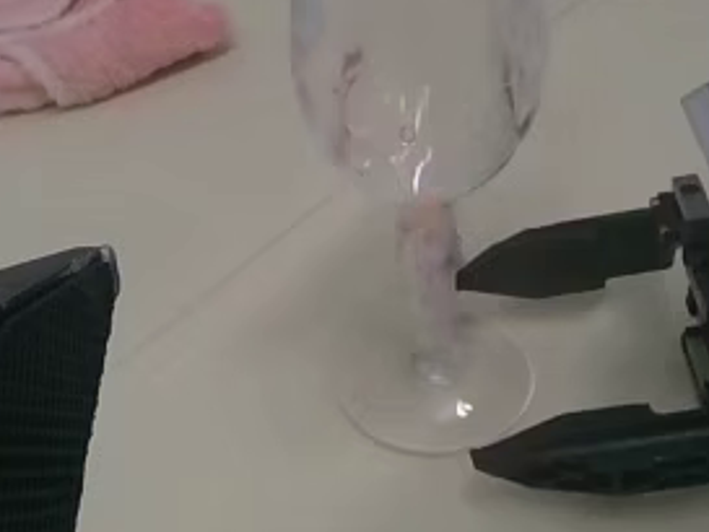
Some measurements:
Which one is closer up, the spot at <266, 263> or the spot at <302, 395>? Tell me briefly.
The spot at <302, 395> is nearer.
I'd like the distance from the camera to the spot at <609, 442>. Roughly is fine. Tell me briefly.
About 11 inches from the camera.
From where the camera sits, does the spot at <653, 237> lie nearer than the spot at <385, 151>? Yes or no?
No.
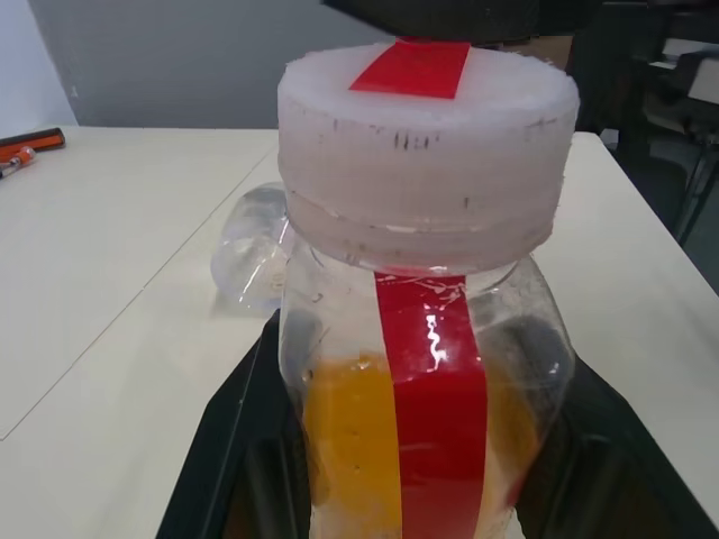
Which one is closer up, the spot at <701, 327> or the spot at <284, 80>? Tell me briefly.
The spot at <284, 80> is nearer.
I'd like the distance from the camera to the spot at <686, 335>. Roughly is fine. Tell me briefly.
About 11 inches from the camera.
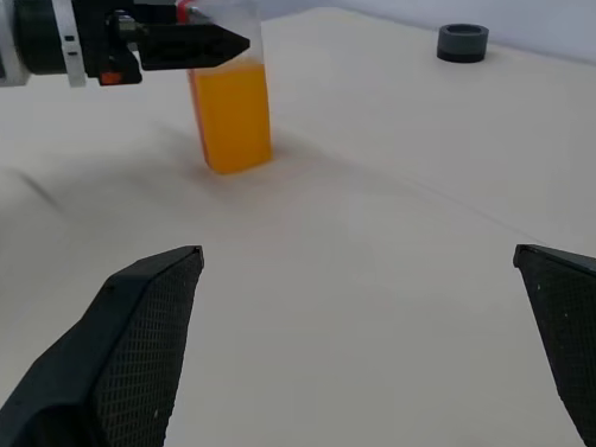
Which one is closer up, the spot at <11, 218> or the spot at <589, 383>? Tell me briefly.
The spot at <589, 383> is nearer.
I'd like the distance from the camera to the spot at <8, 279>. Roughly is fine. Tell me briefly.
About 12 inches from the camera.
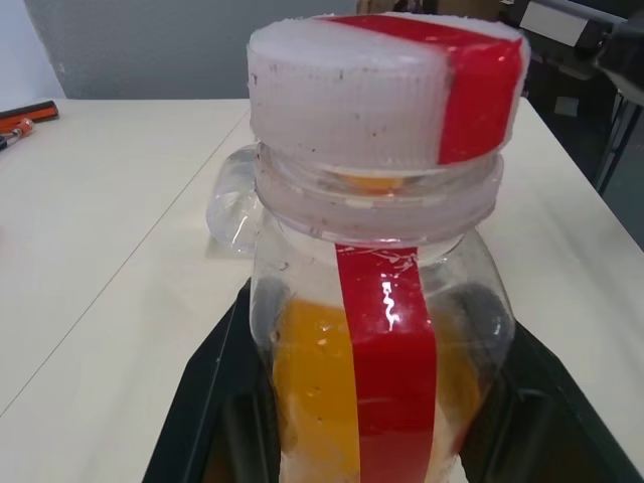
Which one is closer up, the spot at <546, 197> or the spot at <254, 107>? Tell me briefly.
The spot at <254, 107> is nearer.
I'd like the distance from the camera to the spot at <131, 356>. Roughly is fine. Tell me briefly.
About 9 inches from the camera.
